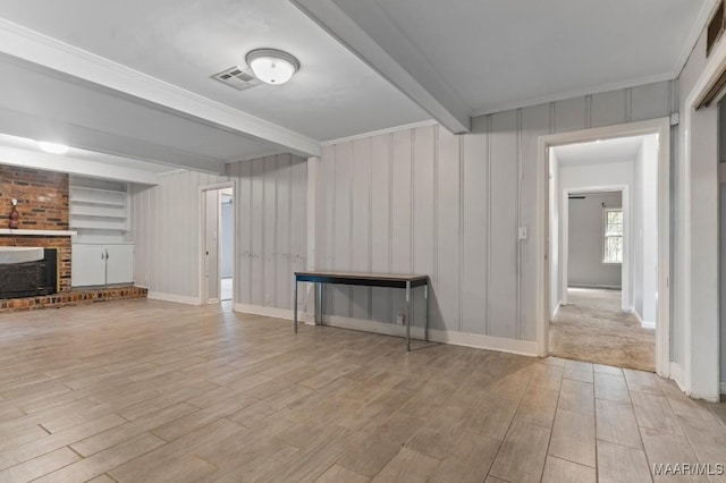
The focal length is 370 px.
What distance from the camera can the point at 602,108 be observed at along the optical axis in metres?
3.17

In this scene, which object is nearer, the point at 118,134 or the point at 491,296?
the point at 491,296

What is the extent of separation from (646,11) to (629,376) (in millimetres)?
2603

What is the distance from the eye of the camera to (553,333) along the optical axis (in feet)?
14.4

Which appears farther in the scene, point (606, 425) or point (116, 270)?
point (116, 270)

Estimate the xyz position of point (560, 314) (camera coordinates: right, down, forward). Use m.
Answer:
(3.07, 1.14, 5.72)

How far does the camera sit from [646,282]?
5.02 m

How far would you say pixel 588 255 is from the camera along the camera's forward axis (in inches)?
390

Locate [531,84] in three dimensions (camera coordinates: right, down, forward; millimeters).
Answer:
(1418, -1323, 3102)

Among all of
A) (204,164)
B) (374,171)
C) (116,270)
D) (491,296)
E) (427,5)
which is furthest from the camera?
(116,270)

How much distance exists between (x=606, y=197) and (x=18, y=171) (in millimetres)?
12793

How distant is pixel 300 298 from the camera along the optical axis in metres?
5.05

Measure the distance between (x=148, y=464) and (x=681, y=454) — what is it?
2.63m

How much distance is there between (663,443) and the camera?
76.9 inches

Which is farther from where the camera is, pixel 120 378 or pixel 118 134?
pixel 118 134

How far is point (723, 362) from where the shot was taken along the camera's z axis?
2.54 m

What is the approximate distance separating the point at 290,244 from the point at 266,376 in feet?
8.23

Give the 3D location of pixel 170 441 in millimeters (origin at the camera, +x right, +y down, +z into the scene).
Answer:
(-1015, 1057, 1945)

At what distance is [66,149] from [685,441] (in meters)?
7.06

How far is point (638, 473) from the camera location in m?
1.71

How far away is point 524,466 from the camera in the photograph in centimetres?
174

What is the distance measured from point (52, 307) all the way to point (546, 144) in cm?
763

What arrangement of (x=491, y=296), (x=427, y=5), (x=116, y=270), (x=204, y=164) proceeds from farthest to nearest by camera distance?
(x=116, y=270) > (x=204, y=164) > (x=491, y=296) > (x=427, y=5)
